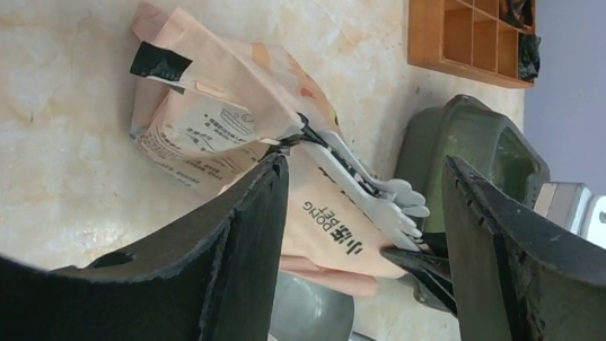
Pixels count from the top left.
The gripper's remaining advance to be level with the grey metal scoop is 3 inches.
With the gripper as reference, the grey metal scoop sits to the left.
